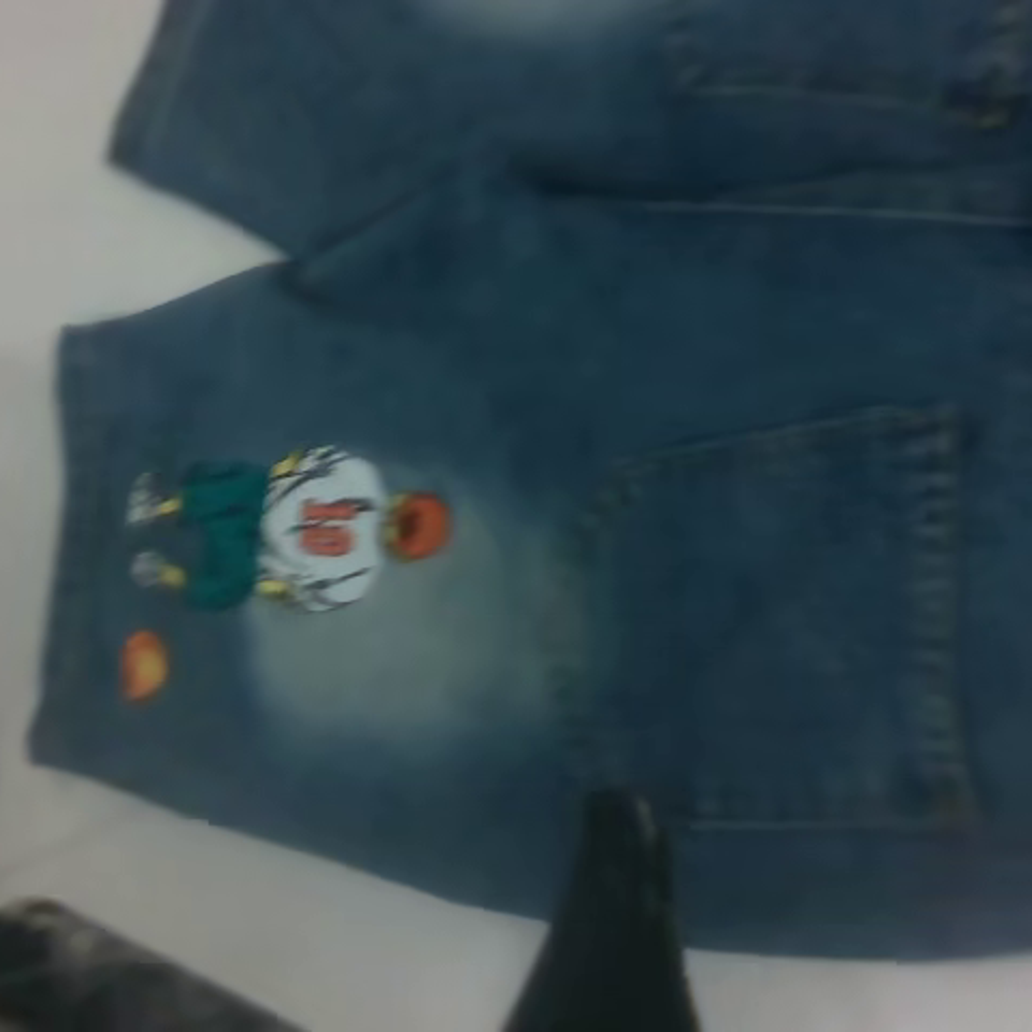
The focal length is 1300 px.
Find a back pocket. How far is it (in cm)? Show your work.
Location: (772, 590)
Edges: (760, 433), (776, 827)
Apparent size = sqrt((776 - 760)^2 + (827 - 433)^2) = 394 px
Actual size ≈ 11.4 cm
Depth = focal length * actual size / apparent size = 1300 * 11.4 / 394 = 37.6 cm
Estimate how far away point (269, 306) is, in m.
0.510
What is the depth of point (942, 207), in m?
0.376
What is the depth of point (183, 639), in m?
0.513
